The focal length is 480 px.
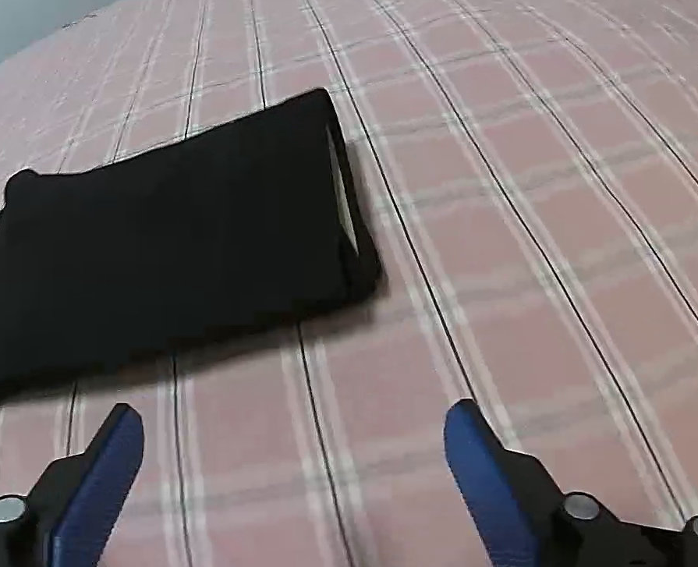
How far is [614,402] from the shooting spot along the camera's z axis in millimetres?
244

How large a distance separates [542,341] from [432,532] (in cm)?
12.9

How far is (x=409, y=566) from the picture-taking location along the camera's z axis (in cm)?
21.3

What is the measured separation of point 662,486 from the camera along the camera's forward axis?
0.681 ft

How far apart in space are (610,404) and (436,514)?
0.116 m

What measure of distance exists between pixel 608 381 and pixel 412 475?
0.415ft

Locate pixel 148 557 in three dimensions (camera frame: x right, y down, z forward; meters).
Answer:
(-0.111, 0.160, 0.232)

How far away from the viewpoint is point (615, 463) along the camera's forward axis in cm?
22.3

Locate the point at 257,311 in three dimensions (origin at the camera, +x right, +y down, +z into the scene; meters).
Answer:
(-0.055, 0.017, 0.291)

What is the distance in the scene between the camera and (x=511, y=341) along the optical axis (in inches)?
11.11

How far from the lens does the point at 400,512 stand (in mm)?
232

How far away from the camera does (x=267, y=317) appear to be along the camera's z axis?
0.951ft

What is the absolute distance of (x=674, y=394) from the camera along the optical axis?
0.237 m

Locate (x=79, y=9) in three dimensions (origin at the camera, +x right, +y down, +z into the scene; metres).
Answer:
(-1.053, -1.113, 1.504)

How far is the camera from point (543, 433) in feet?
0.800

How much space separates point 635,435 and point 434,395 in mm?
122
